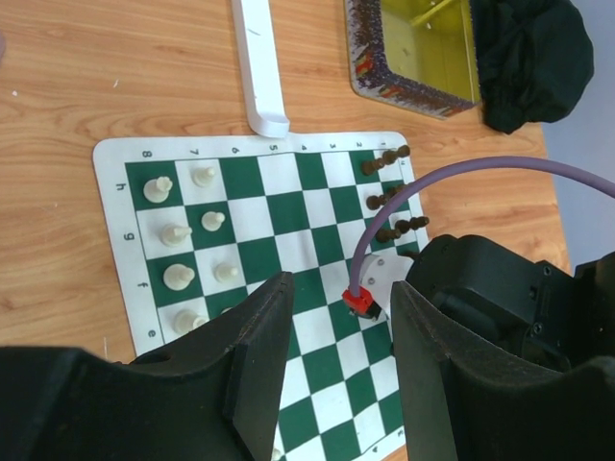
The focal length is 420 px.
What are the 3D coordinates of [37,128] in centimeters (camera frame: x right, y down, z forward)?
(-18.3, -7.0, 29.7)

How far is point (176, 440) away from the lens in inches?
2.27

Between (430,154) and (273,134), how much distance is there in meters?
0.241

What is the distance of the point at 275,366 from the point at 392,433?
0.361m

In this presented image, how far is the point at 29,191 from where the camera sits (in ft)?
0.946

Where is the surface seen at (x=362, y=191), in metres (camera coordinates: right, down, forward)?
(0.061, -0.042, 0.447)

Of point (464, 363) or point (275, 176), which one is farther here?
point (275, 176)

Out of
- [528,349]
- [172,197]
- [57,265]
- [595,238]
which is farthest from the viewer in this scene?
[595,238]

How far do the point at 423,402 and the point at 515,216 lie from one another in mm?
606

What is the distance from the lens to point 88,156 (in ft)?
1.021

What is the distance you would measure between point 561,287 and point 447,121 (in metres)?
0.367

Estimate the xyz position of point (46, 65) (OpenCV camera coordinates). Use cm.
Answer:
(-18.2, -11.6, 30.6)

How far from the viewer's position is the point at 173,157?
13.50 inches

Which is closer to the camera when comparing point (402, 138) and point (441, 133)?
point (402, 138)

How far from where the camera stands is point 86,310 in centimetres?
29.5

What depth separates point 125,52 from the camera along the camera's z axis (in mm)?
336

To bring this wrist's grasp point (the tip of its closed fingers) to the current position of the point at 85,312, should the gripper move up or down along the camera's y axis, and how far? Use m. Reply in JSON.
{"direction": "down", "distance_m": 0.036}

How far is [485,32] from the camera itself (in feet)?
1.903

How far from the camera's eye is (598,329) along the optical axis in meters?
0.202

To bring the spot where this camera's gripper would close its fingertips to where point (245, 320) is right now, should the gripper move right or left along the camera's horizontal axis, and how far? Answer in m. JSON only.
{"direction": "left", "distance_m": 0.027}

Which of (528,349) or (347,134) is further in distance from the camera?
(347,134)

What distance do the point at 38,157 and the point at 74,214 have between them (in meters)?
0.044

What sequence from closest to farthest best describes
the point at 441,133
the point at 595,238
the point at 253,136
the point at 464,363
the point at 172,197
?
the point at 464,363, the point at 172,197, the point at 253,136, the point at 441,133, the point at 595,238

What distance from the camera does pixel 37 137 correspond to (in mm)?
296

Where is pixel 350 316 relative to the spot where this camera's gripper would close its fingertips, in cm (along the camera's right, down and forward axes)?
(3.1, 6.6, 26.3)

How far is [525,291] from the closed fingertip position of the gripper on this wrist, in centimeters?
13.6

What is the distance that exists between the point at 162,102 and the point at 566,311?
0.330 meters
